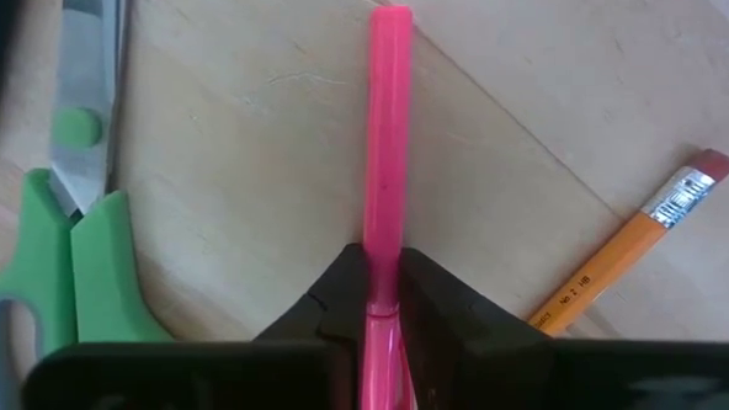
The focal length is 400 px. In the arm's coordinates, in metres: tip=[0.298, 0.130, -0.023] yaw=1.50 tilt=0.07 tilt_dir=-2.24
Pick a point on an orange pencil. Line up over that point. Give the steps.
Orange pencil: pixel (634, 244)
Spot straight below the gripper: (376, 258)
Error right in the image ≈ 0.060 m
Error up in the image ≈ 0.009 m
Image right, in the arm's axes = (cos(yaw), sin(yaw)) = (cos(1.50), sin(1.50)) = (0.071, 0.997)
Image up, in the arm's axes = (-sin(yaw), cos(yaw)) = (-0.997, 0.071)
Move = error right * image right + error up * image up = 0.060 * (0.071, 0.997) + 0.009 * (-0.997, 0.071) = (-0.005, 0.060) m
Goal = tip + move = (0.298, 0.130) + (-0.005, 0.060) = (0.293, 0.190) m
Length of the move = sqrt((-0.005)^2 + 0.060^2) = 0.060 m
Lined up to begin with (within 0.02 m)? 0.060 >= 0.02, so no
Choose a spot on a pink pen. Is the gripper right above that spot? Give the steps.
Pink pen: pixel (389, 127)
Spot straight below the gripper: (376, 258)
Error right in the image ≈ 0.001 m
Error up in the image ≈ 0.036 m
Image right, in the arm's axes = (cos(yaw), sin(yaw)) = (cos(1.50), sin(1.50)) = (0.071, 0.997)
Image up, in the arm's axes = (-sin(yaw), cos(yaw)) = (-0.997, 0.071)
Move = error right * image right + error up * image up = 0.001 * (0.071, 0.997) + 0.036 * (-0.997, 0.071) = (-0.036, 0.004) m
Goal = tip + move = (0.298, 0.130) + (-0.036, 0.004) = (0.262, 0.134) m
Length of the move = sqrt((-0.036)^2 + 0.004^2) = 0.036 m
Lined up (within 0.02 m)? 0.036 >= 0.02, so no
